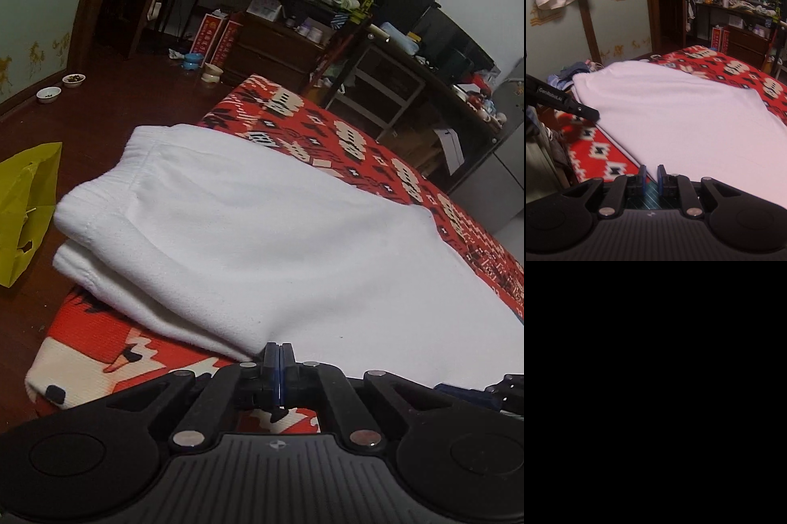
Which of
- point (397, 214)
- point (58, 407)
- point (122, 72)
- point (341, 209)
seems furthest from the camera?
point (122, 72)

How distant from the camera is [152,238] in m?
0.164

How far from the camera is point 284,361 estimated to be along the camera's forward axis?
12.1 centimetres

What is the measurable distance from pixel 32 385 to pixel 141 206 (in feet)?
0.391

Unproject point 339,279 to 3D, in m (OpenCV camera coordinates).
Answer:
(0.059, 0.012, 0.224)

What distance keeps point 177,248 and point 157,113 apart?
1263mm

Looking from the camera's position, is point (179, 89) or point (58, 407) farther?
point (179, 89)

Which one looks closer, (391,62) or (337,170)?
(337,170)

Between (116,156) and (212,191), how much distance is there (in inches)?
36.17

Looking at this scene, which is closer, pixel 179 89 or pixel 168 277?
pixel 168 277

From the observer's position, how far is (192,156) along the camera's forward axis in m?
0.216

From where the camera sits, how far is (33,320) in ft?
1.729

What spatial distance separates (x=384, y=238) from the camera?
0.287 meters

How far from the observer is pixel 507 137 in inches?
47.00

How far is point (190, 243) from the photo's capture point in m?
0.176

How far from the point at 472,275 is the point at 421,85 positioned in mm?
1770

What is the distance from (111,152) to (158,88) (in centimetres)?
64.5

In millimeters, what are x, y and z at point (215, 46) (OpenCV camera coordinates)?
(-314, -1371, 1534)

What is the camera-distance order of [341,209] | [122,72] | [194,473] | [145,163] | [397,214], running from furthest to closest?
[122,72], [397,214], [341,209], [145,163], [194,473]

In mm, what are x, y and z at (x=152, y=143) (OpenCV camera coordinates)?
(-83, -90, 204)

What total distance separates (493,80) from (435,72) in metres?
0.751

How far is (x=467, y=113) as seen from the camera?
1268 millimetres

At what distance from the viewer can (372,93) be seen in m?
1.640
